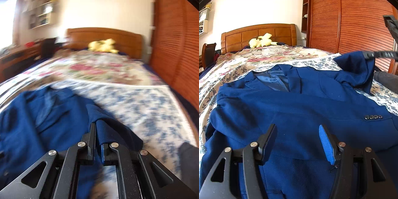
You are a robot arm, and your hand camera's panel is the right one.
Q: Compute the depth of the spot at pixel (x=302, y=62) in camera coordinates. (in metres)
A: 0.587 m.
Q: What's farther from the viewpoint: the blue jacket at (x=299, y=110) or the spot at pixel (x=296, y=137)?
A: The blue jacket at (x=299, y=110).
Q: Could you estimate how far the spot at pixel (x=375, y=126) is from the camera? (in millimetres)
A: 152 mm.
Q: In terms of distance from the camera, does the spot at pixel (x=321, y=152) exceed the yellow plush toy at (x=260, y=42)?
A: No.
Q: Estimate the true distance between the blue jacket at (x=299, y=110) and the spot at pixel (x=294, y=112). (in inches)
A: 0.5 in.
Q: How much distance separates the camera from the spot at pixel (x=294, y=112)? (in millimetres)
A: 198 mm.
